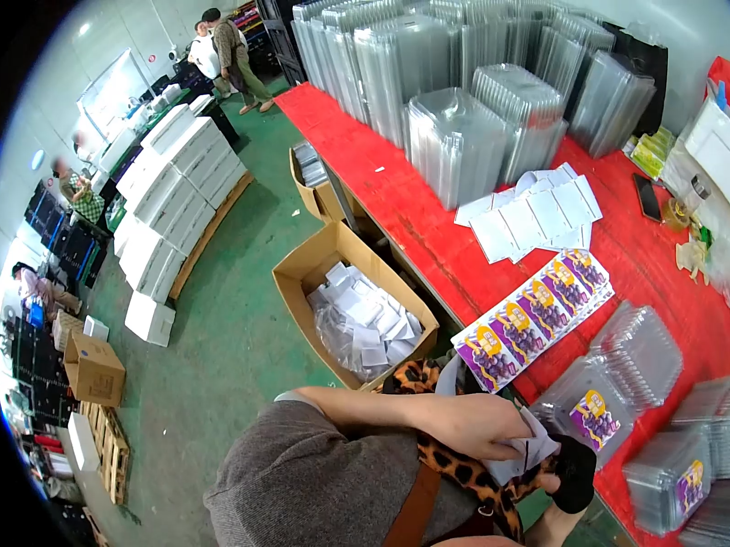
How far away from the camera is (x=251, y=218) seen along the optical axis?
207.4 cm

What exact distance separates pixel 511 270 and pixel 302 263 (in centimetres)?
96.6

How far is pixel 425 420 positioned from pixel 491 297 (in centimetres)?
29.4

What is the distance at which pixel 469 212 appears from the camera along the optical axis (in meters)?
0.56

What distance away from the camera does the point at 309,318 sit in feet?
3.99

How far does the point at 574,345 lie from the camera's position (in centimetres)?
39.9

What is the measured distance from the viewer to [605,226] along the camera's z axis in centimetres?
47.4

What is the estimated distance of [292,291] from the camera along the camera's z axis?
4.046 feet

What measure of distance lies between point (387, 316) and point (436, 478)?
1.10 m

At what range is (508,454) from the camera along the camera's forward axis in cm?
23.9

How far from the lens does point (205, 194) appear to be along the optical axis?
188.8 centimetres

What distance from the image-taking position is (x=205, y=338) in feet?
5.56

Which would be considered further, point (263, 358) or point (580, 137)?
point (263, 358)

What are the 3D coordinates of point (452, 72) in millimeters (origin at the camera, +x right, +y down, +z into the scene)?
(199, -510, 542)

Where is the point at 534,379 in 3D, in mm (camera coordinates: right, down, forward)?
(287, 186, 392)

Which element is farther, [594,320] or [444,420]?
[594,320]

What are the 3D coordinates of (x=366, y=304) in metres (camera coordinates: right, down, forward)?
(0.004, 0.152, 1.353)

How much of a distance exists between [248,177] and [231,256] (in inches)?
30.91

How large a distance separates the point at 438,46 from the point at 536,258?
519 mm

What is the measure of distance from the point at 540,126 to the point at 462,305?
1.299 ft

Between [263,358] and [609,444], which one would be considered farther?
[263,358]

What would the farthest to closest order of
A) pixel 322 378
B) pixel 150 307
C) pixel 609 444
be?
pixel 150 307 → pixel 322 378 → pixel 609 444

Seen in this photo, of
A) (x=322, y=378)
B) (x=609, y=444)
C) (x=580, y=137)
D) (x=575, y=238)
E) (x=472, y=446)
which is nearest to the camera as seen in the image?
(x=472, y=446)
